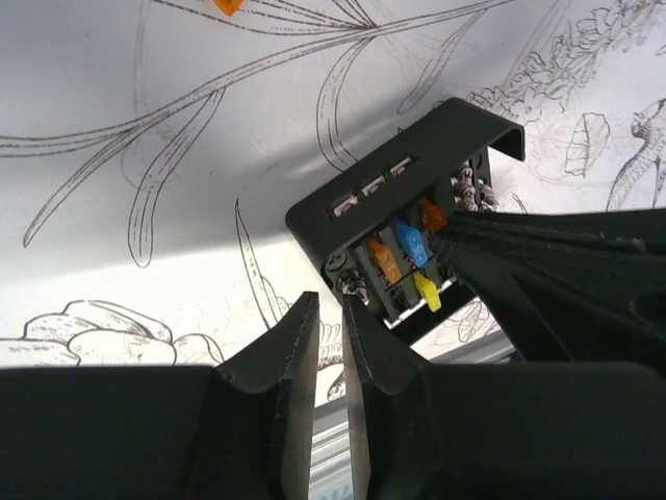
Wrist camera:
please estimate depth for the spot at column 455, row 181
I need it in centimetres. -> 15.4 centimetres.
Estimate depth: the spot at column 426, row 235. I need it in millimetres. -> 156 millimetres.
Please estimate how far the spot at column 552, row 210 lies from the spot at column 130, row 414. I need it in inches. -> 10.7 inches.
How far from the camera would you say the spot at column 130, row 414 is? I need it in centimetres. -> 3.2 centimetres.
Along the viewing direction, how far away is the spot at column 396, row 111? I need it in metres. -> 0.153 metres.
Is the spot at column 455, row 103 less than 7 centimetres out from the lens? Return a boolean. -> False
